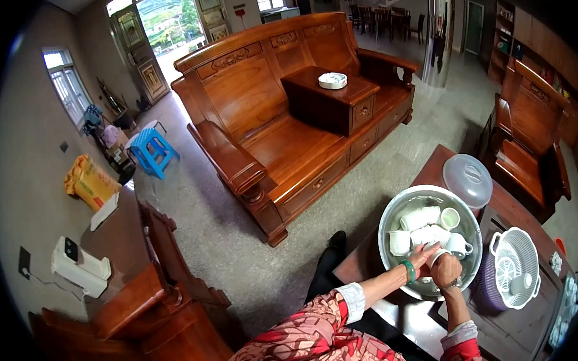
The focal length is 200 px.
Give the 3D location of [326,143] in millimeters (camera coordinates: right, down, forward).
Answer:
(208, -202, 1084)

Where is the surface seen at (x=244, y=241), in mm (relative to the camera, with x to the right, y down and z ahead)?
(-287, 391, 1228)

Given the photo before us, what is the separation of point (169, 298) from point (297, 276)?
2.297ft

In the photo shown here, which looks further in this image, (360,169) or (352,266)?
(360,169)

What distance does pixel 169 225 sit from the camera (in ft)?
4.108

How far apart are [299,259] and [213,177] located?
1027 millimetres

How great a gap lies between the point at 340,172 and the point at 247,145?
1.996ft

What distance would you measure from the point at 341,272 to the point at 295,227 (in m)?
0.699

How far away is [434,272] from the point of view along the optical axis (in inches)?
13.29

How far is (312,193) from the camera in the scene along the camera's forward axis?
3.770 ft

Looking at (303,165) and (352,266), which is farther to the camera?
(303,165)

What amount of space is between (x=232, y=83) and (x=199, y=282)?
1204 millimetres

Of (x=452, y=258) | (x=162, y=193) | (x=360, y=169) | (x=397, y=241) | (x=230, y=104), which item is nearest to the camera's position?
(x=452, y=258)

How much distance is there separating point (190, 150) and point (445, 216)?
2170mm

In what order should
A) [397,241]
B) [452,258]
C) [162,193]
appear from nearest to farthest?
[452,258] → [397,241] → [162,193]

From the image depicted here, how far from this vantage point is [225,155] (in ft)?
3.320

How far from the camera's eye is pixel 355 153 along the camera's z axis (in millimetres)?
1224

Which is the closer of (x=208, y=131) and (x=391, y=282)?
(x=391, y=282)

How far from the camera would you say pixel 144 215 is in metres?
1.035

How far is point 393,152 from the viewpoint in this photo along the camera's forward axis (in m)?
1.416

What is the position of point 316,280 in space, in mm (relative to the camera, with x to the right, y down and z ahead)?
(85, 319, 583)

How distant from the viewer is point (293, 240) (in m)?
1.164

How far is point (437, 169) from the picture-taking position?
649 millimetres
